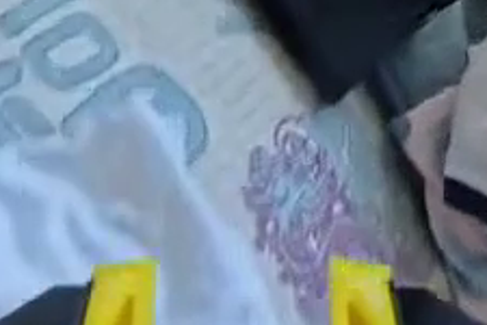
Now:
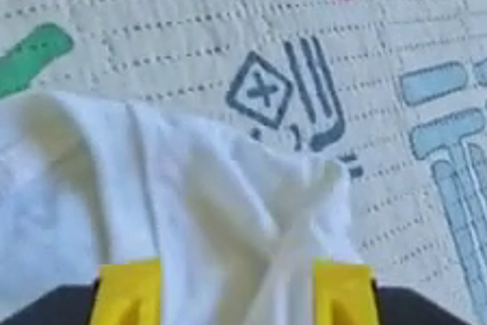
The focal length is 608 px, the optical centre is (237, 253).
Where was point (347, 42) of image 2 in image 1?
out of view
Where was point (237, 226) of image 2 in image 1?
out of view
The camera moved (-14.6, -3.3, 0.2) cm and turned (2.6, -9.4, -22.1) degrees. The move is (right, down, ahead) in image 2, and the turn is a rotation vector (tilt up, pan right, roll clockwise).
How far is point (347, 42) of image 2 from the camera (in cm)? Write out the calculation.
Match in image 1: out of view, so can't triangulate
Estimated depth ≈ 25.2 cm
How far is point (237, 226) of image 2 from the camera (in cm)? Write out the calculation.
Match in image 1: out of view, so can't triangulate
Estimated depth ≈ 21.3 cm
